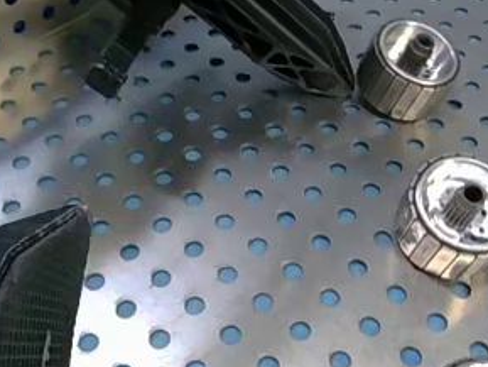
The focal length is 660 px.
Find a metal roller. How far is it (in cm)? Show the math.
Location: (407, 71)
Edges: (380, 112), (432, 29)
Apparent span = √((432 - 380)² + (112 - 29)²) = 98 px
Physical span ≈ 3.9 cm
Depth = focal length × physical span / apparent span = 660 × 3.9 / 98 = 26.3 cm
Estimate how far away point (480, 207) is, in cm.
20.3
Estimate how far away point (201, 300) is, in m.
0.211
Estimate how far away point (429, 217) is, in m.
0.205
